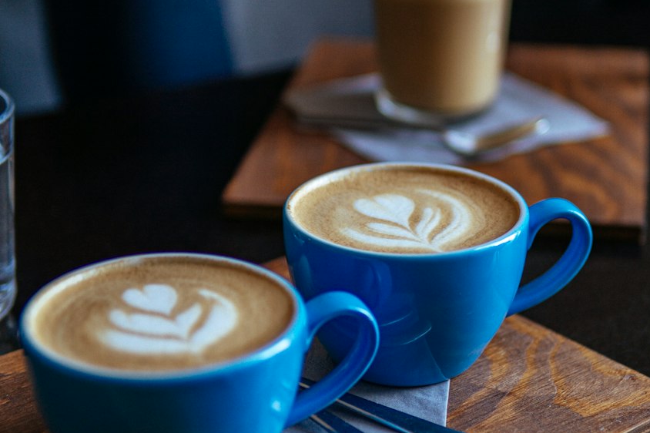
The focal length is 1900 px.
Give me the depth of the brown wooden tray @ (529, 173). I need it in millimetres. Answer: 1057 millimetres
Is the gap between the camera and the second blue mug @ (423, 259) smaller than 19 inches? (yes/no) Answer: no
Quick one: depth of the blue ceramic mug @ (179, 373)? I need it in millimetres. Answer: 647 millimetres
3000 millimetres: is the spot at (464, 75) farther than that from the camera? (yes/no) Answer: no
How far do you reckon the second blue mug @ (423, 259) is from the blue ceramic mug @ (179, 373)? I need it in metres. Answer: 0.127 metres
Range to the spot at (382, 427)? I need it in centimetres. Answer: 74.3 centimetres
